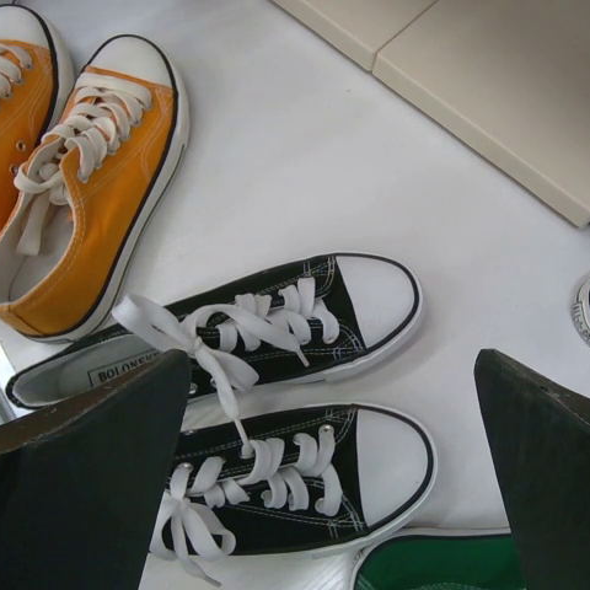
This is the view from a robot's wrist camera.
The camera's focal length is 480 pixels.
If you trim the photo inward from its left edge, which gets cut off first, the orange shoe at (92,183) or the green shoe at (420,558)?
the orange shoe
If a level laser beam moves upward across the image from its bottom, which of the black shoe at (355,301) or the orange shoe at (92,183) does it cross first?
the black shoe
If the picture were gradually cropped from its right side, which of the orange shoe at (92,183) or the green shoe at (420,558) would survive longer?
the orange shoe
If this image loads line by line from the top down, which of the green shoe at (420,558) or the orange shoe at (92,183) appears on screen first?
the orange shoe
